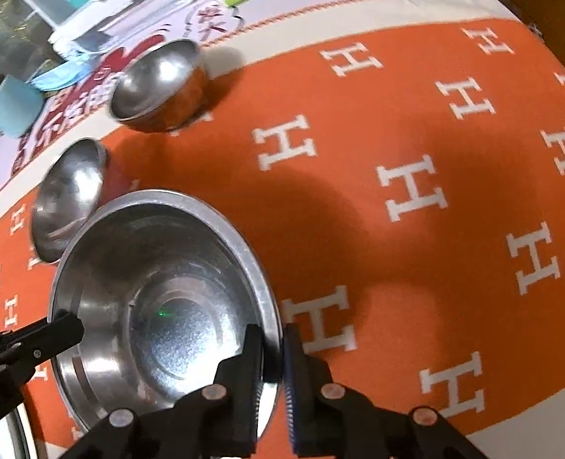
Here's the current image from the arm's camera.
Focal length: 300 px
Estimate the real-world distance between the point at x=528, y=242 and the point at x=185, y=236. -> 237 mm
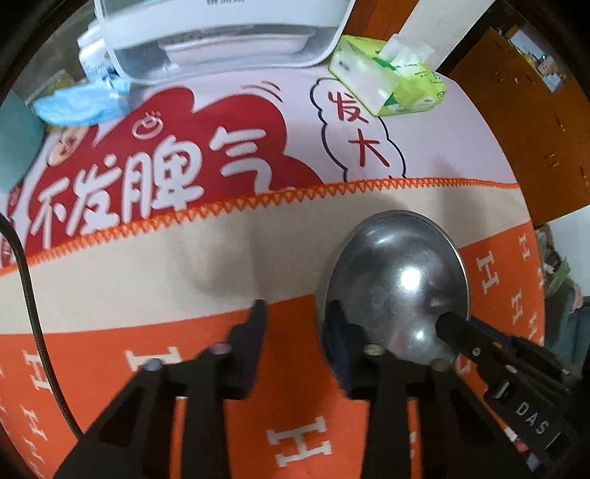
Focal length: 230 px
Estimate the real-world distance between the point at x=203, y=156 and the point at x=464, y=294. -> 222 mm
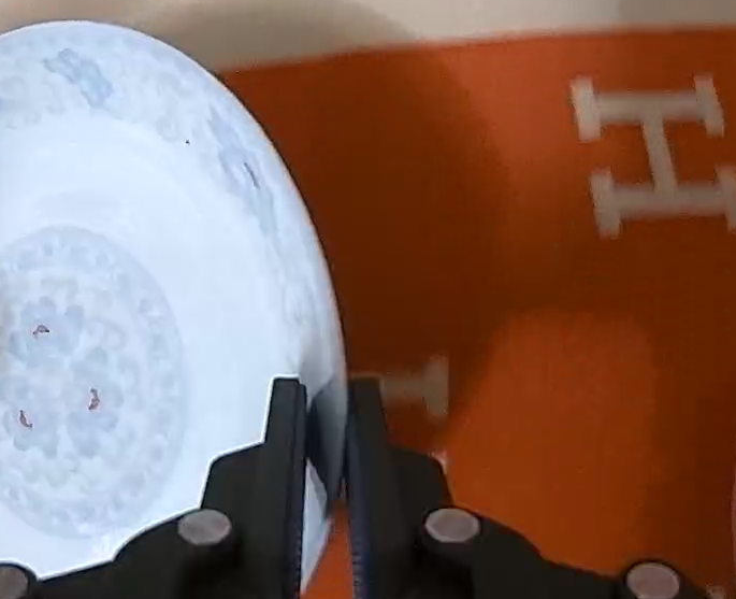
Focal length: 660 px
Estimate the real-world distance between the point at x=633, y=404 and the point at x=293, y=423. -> 108 mm
